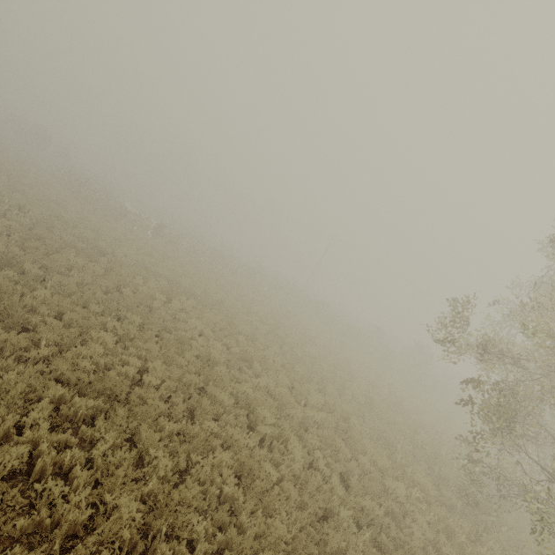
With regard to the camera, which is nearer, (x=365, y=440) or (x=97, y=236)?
(x=365, y=440)

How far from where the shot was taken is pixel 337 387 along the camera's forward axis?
14.5m

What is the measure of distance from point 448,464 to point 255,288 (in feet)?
64.4

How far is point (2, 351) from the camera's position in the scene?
237 inches

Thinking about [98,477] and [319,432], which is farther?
[319,432]

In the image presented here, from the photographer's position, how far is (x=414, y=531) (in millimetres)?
7074

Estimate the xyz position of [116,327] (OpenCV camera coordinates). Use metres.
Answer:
(-4.98, 1.55, 8.73)

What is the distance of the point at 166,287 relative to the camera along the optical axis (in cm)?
1450

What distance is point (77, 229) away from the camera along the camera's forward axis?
16387 mm

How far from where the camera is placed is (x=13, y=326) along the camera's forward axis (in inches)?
272

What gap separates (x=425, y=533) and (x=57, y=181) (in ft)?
114

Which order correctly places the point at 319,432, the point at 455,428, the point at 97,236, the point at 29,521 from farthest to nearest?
the point at 455,428 > the point at 97,236 > the point at 319,432 > the point at 29,521

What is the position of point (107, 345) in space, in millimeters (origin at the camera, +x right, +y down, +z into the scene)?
(-4683, 1885, 7748)

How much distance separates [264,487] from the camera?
5.95 meters

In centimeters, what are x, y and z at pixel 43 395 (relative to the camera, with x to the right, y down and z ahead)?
(-460, 234, 554)

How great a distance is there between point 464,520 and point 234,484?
7.37m

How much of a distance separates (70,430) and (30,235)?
10014mm

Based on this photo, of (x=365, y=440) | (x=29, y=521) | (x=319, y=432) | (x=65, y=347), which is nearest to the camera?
(x=29, y=521)

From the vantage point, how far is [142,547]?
160 inches

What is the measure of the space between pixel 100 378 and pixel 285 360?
26.9 feet

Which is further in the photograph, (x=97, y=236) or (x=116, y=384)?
(x=97, y=236)

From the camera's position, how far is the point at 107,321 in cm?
940
